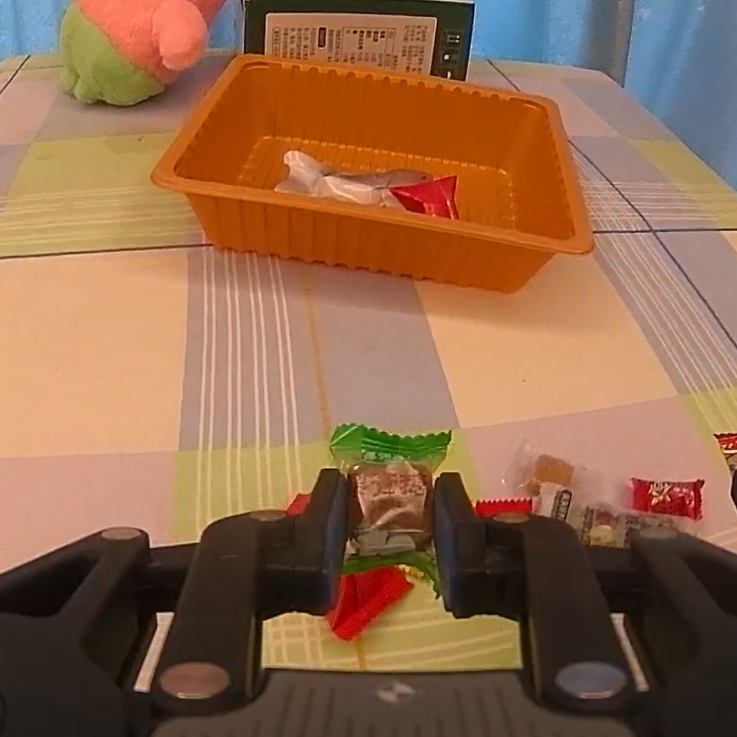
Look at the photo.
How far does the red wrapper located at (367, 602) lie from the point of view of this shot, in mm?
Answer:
It's about 265 millimetres away.
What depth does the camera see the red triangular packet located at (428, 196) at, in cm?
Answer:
The red triangular packet located at (428, 196) sits about 45.5 centimetres away.
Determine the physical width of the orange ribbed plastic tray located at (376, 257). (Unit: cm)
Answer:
It's about 27.3 centimetres across.
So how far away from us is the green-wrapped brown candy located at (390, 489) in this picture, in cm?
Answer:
Roughly 14.3 centimetres from the viewpoint.
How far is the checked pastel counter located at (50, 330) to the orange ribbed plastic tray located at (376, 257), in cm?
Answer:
The distance is about 21.1 centimetres.
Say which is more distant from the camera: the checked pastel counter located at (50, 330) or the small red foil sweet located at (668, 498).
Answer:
the checked pastel counter
